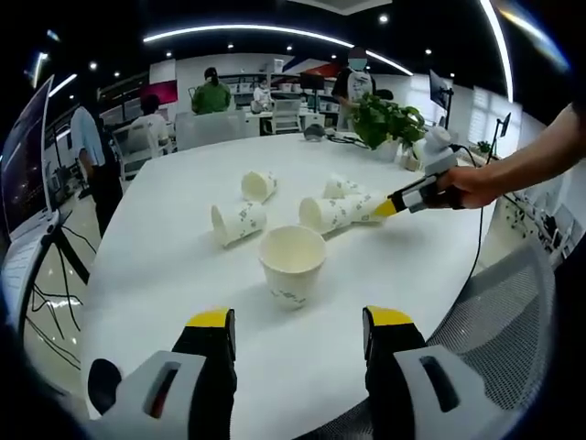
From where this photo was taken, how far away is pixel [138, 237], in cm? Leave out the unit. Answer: 32.8
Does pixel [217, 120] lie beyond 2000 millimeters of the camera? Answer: No
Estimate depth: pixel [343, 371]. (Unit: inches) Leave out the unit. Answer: 6.5
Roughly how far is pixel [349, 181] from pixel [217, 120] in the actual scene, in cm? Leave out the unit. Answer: 91.4
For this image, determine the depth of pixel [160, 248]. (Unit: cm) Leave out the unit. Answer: 30.9
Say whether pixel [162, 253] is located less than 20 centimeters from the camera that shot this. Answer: No
